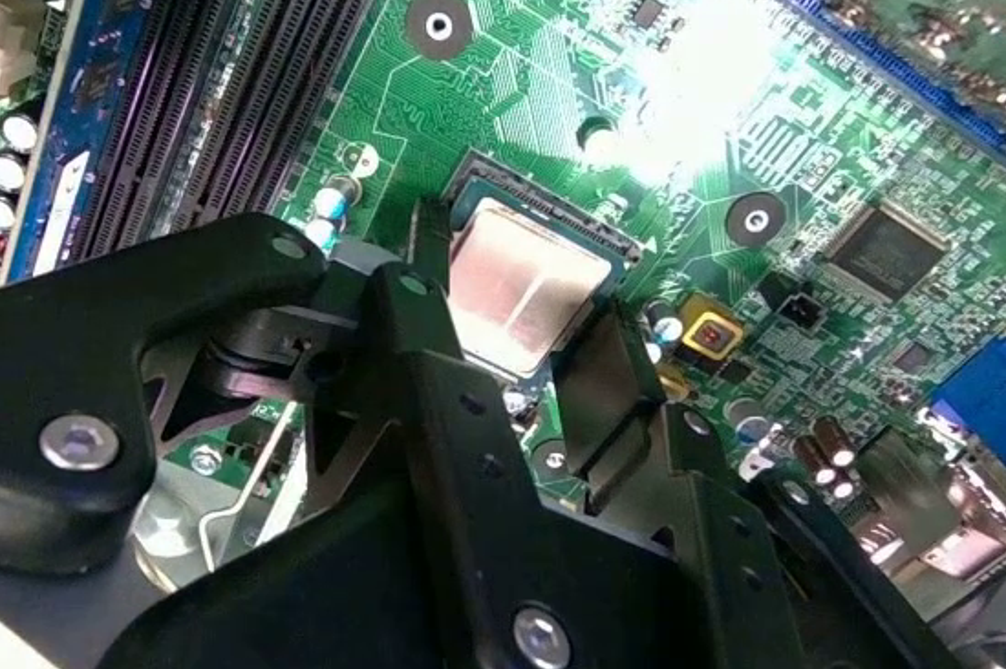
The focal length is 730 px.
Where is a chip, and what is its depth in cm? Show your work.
Position in the image: (886, 253)
Opposite edges: (862, 288), (909, 220)
Span in pixels = √((909 - 862)² + (288 - 220)²) = 83 px
Physical span ≈ 1.6 cm
Depth = focal length · physical span / span in pixels = 730 · 1.6 / 83 = 14.1 cm
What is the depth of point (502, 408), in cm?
9.1
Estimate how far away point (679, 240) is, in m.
0.15
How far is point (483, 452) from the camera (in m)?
0.08
